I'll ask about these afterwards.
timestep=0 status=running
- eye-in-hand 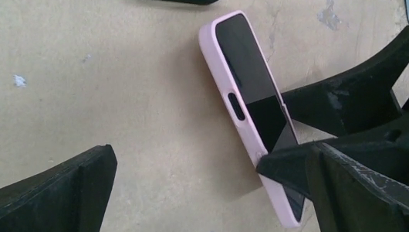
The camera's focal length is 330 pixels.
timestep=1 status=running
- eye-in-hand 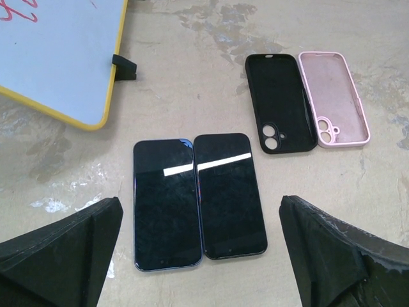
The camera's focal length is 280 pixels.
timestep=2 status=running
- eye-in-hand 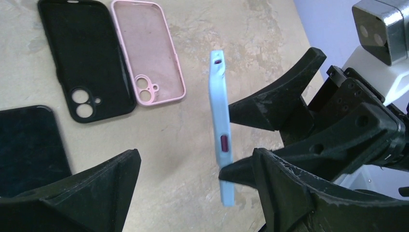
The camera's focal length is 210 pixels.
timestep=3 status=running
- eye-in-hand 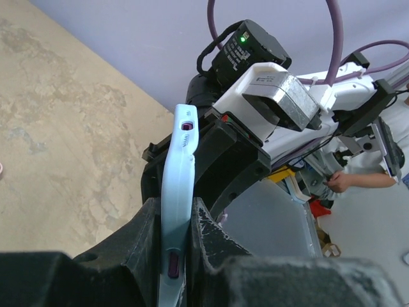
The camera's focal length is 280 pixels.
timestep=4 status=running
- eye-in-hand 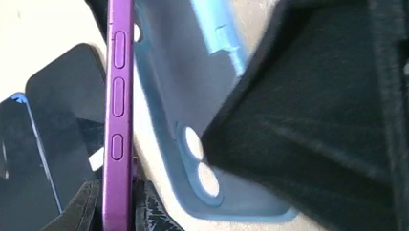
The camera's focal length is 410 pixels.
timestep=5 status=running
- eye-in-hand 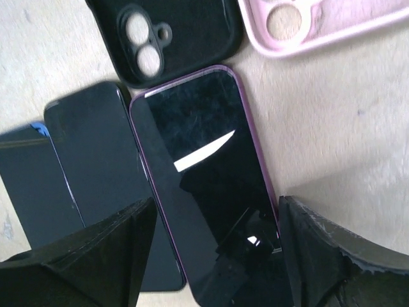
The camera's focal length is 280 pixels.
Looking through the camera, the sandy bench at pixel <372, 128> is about 121 mm away.
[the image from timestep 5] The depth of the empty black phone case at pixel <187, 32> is 142 mm.
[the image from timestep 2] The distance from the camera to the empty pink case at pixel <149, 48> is 299 mm.
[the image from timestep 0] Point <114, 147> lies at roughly 210 mm from the camera.
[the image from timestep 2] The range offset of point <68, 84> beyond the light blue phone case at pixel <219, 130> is 83 mm.
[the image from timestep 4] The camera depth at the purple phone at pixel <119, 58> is 114 mm.
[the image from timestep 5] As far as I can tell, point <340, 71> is 120 mm from the camera.
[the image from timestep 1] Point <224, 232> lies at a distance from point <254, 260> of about 46 mm.
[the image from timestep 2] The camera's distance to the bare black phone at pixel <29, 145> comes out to 208 mm.
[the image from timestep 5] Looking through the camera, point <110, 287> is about 96 mm away.
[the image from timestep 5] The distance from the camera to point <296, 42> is 122 mm.
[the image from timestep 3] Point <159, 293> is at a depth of 108 mm.
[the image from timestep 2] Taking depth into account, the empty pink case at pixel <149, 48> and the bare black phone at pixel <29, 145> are 185 mm apart.
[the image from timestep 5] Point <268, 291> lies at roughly 164 mm from the camera.
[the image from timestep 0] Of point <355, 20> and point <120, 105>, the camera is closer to point <120, 105>.
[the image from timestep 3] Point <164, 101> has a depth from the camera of 782 mm.
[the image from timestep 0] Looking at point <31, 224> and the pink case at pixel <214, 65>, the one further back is the pink case at pixel <214, 65>.
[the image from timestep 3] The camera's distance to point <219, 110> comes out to 233 mm.
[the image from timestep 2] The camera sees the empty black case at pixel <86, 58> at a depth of 251 mm.
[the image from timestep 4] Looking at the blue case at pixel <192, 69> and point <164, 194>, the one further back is point <164, 194>.
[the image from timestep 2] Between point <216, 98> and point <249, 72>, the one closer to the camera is point <216, 98>.
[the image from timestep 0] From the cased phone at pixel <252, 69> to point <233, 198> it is 102 mm.
